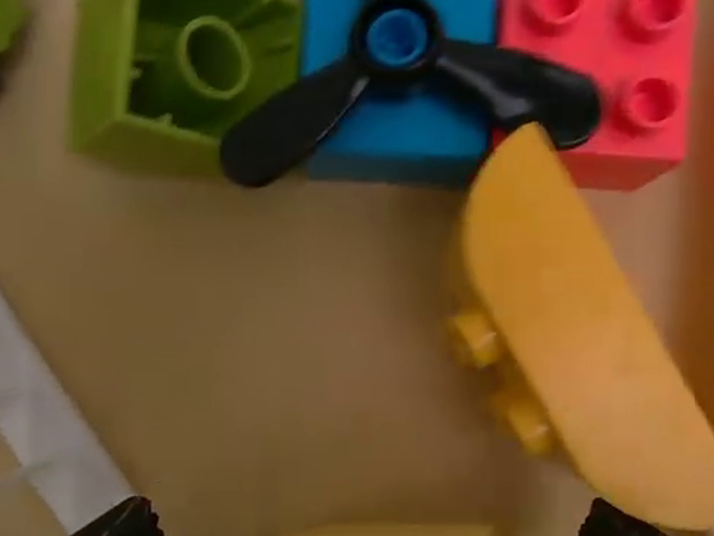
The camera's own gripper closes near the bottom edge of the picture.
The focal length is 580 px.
TCP lateral offset to the black three-bladed propeller (cm): right by 0.5
required gripper move to reach the blue brick (cm): right by 0.9 / up by 5.8 / forward by 3.2
approach-axis distance from the fingertips to the black three-bladed propeller (cm): 3.2
